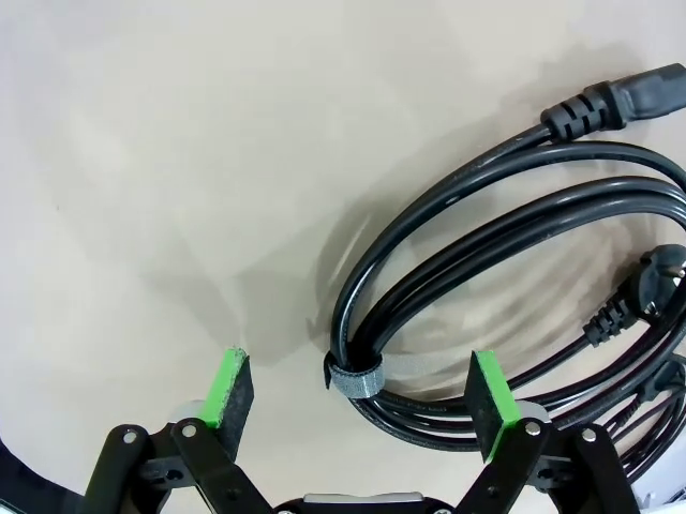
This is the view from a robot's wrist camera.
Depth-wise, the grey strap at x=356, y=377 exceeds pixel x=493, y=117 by three centimetres.
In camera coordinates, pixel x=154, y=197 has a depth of eleven centimetres.
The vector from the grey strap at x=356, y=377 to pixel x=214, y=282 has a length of six centimetres.
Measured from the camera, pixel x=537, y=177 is twelve centimetres away.
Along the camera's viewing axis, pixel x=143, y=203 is eleven centimetres out.
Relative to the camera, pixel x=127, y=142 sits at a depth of ten centimetres.
